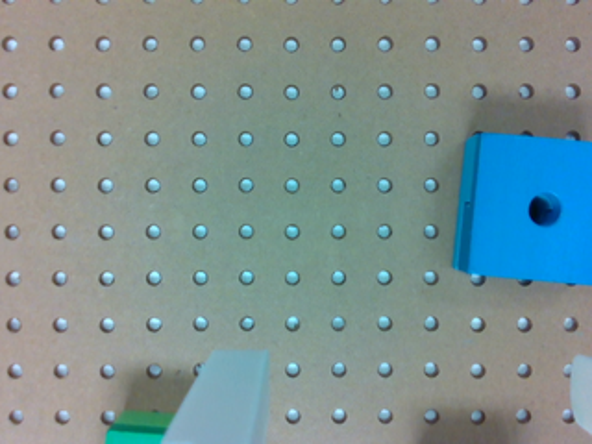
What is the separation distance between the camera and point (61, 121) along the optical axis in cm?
30.7

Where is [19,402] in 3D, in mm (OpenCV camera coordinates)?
(-151, 99, 312)

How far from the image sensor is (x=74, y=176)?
0.308 metres

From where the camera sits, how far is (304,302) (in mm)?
311

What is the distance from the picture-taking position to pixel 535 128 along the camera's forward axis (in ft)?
1.014

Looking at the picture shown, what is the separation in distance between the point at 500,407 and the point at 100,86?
0.278 metres

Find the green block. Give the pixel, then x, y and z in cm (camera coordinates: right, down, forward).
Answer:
(139, 426), at (-8.0, 10.4, 28.9)

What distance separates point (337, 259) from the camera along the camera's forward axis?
1.018 feet

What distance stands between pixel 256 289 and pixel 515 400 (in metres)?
0.154

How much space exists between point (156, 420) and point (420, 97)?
0.727ft

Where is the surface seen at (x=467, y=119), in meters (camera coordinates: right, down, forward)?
(0.092, -0.055, 0.309)

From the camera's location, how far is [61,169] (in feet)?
1.011

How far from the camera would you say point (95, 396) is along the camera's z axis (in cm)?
31.2

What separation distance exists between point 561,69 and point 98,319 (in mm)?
284

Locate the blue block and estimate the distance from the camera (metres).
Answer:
[528, 209], 0.281 metres

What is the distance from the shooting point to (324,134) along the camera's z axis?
308mm
